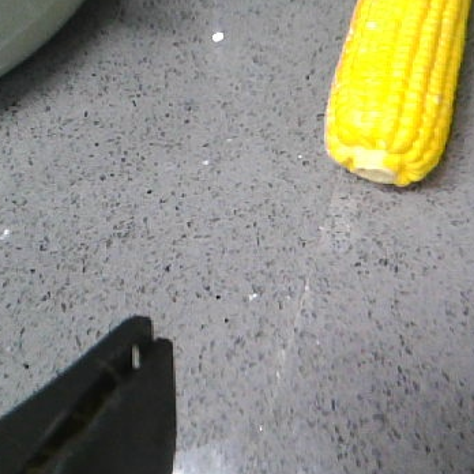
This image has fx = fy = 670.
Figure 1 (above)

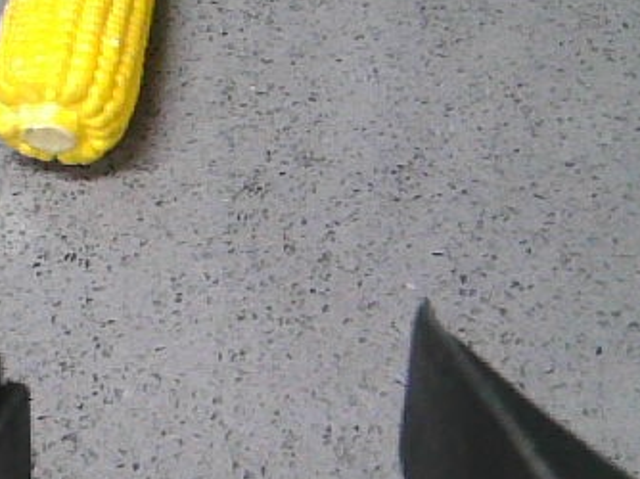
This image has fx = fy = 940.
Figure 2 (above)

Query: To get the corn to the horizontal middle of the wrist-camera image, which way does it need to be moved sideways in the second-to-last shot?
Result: left
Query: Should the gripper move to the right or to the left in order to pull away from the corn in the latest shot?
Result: right
